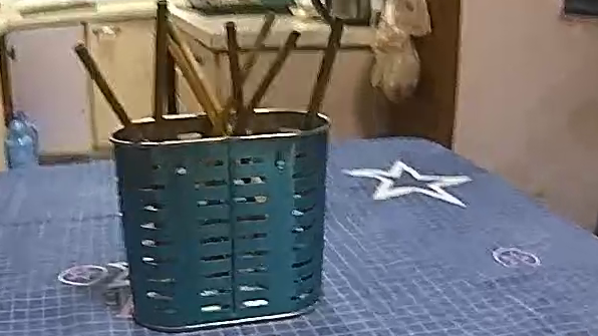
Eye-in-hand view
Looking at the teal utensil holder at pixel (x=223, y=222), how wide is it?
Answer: About 14.6 centimeters.
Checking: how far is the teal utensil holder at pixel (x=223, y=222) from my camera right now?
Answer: About 42.7 centimeters.
